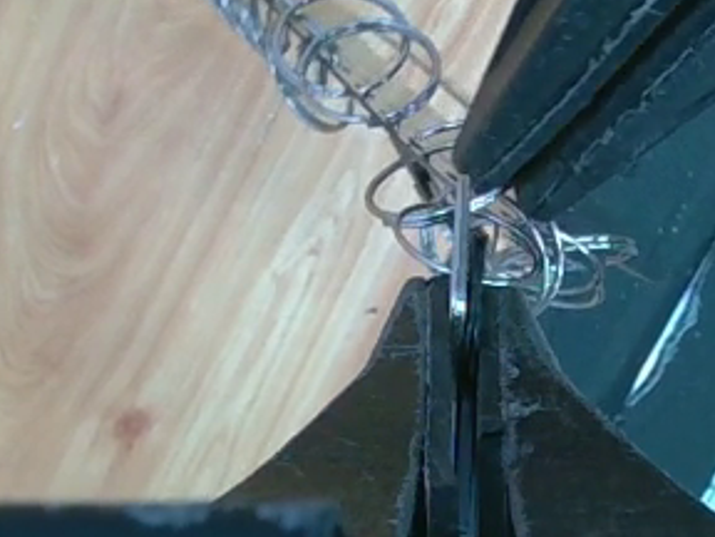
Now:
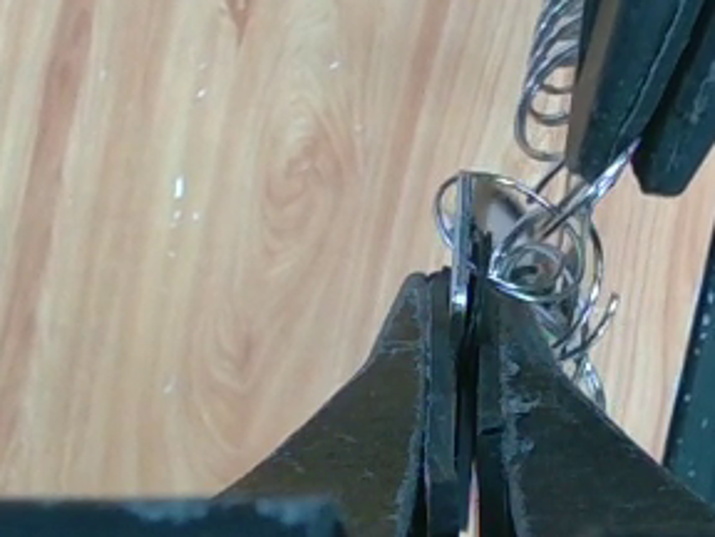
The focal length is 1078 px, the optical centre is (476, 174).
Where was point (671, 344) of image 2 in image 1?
hidden
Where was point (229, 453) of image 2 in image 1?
[72, 206]
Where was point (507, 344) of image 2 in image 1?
on the gripper
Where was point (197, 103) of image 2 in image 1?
out of view
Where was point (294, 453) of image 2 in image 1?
on the gripper
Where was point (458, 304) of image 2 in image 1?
on the gripper
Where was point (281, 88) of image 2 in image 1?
out of view
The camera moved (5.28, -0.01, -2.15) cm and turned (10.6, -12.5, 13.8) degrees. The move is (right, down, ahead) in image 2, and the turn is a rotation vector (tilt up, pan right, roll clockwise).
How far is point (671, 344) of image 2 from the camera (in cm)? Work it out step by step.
Same point in image 1: hidden, so can't triangulate
Depth by eye ≈ 42.9 cm
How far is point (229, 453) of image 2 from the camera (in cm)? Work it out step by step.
Same point in image 1: (72, 206)
Lens distortion: small
Corrected for the turn = (72, 206) rotated by (-10.6, 12.5, -13.8) degrees = (356, 467)
Shift in x = 356 − 229 = 127 px
Pixels from centre = 356 − 476 = -120 px
Depth = (focal length × move right − pixels from centre × move ahead) / shift = (1078 × 5.28 − (-120) × (-2.15)) / 127 = (5691.84 − 258) / 127 = 5433.84 / 127 = 42.8 cm
